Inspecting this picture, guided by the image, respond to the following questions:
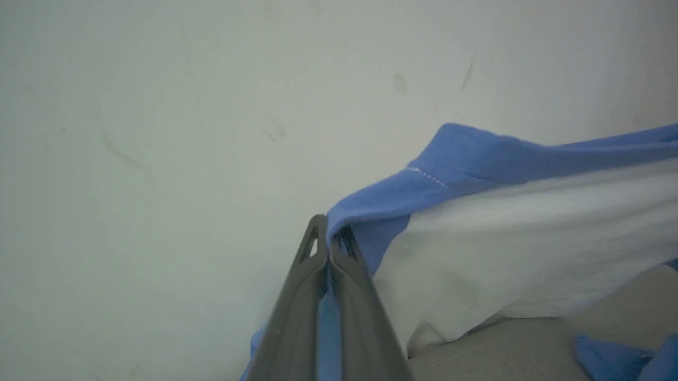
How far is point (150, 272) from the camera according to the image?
0.764ft

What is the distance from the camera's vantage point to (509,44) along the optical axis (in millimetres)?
193

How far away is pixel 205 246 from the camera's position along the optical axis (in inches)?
9.06

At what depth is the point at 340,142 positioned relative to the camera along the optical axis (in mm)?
206

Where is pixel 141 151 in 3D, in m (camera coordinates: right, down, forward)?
(-0.136, -0.024, 0.179)

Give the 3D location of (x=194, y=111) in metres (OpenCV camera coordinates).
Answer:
(-0.096, -0.050, 0.174)

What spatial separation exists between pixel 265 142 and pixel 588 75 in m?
0.29

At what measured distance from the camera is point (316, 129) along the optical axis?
197mm

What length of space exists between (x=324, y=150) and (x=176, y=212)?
130 mm

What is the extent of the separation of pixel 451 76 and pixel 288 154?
0.454 ft

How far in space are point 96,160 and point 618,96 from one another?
45.7cm

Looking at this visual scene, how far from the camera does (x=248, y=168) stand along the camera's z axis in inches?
7.95

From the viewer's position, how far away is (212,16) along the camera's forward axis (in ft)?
0.49

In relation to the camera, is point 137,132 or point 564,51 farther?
point 564,51

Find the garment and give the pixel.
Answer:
(503, 238)

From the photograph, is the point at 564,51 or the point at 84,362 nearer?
the point at 564,51

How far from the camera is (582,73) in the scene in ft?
0.72

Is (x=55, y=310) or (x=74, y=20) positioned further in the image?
(x=55, y=310)
